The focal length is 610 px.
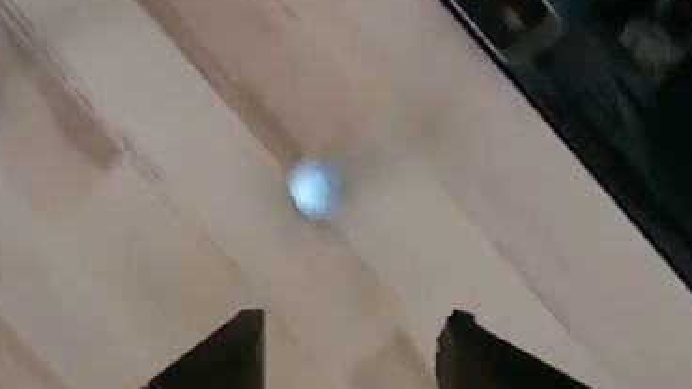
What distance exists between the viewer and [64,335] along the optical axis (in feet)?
0.771

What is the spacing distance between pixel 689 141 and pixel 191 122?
0.686 ft

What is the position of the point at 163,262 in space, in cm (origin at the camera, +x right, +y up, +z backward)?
(-7.4, -2.8, -24.2)

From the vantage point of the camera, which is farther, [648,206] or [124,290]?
[648,206]

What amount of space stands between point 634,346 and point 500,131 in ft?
0.357

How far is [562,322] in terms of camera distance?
0.259m

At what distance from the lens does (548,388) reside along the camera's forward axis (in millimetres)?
76

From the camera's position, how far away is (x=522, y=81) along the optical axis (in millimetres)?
262

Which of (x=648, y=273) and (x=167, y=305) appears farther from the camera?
(x=648, y=273)

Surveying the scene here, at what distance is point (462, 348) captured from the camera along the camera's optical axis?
3.53 inches

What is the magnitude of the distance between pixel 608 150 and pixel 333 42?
124 millimetres

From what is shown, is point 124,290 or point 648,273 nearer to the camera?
point 124,290

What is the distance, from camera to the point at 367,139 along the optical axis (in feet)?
0.836

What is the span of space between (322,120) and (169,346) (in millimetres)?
112

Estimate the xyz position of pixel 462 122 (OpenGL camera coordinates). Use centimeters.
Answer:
(4.8, 3.0, -26.0)

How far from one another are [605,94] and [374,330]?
0.138 metres

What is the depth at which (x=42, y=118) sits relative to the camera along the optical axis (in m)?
0.240

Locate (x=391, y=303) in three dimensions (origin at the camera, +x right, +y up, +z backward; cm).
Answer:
(1.9, -4.6, -25.1)

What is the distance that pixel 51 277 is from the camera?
0.236 m

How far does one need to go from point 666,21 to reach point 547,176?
0.272ft

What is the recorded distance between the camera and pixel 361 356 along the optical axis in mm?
249
